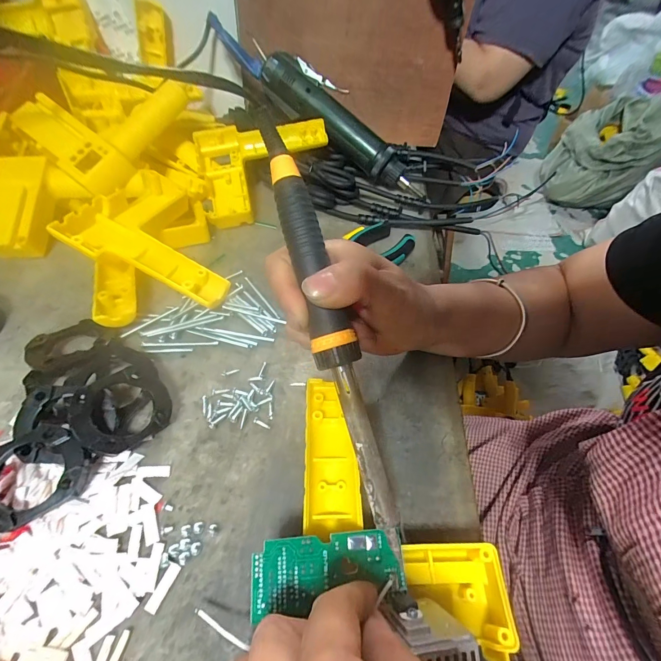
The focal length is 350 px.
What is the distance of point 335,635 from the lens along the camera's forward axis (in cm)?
11.5

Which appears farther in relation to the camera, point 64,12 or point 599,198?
point 599,198

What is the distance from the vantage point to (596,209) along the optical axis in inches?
72.47

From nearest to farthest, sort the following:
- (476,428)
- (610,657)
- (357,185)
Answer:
1. (610,657)
2. (357,185)
3. (476,428)

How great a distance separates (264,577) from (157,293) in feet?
0.845

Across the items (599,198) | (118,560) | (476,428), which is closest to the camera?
(118,560)

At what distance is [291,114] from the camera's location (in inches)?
16.74

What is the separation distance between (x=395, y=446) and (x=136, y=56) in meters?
0.574

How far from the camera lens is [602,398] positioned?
3.702 feet

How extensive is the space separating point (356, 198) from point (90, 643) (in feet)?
1.382

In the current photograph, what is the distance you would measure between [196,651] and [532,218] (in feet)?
7.041

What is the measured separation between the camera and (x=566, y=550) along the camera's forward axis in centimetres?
29.6

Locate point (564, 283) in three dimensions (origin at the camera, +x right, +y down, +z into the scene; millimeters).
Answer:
(206, -41, 305)

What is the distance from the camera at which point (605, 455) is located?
0.762 ft

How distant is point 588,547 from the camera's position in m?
0.289

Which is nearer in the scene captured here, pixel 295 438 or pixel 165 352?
pixel 295 438

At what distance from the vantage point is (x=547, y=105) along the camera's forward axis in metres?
0.909

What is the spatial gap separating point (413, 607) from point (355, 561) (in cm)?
3.2

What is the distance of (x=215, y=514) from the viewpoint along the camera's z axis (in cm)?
21.8

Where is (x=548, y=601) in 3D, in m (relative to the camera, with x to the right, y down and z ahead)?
(0.187, 0.232, 0.298)

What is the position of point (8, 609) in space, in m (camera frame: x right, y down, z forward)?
(-0.170, 0.147, 0.183)

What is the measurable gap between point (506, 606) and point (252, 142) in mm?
459

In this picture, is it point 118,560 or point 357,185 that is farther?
point 357,185
